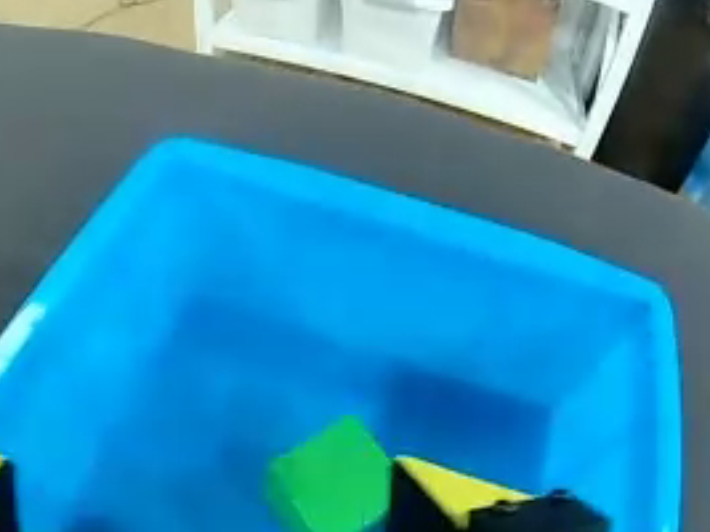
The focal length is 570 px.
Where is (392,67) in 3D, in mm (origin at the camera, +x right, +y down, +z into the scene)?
(114, -516, 1420)

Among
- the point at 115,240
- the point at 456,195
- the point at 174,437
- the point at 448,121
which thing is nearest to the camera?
the point at 115,240

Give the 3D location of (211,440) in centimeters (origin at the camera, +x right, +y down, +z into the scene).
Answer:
(-4.6, 5.8, 17.6)

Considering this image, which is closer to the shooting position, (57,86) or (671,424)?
(671,424)

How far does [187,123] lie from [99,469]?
7.41 inches

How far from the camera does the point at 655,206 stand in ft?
0.979

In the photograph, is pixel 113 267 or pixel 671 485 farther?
pixel 113 267

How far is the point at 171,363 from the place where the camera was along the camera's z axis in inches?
7.44

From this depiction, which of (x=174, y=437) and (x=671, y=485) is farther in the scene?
(x=174, y=437)

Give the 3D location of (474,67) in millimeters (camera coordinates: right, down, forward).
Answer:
(348, -536, 1466)

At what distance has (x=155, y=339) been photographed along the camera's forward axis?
7.33 inches

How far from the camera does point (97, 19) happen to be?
5.663 feet

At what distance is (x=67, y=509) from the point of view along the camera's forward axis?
0.487ft

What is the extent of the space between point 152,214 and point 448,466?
12.7cm

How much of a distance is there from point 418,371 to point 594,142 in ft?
4.550

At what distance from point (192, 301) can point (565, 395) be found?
141 millimetres

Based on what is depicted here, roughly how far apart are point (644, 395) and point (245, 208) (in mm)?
130

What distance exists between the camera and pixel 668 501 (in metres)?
0.111

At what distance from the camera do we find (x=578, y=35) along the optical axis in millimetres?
1465

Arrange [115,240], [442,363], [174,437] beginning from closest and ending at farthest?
[115,240], [174,437], [442,363]

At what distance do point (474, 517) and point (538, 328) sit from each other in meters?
0.107

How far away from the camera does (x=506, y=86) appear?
144.0 cm

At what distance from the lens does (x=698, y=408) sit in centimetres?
21.8
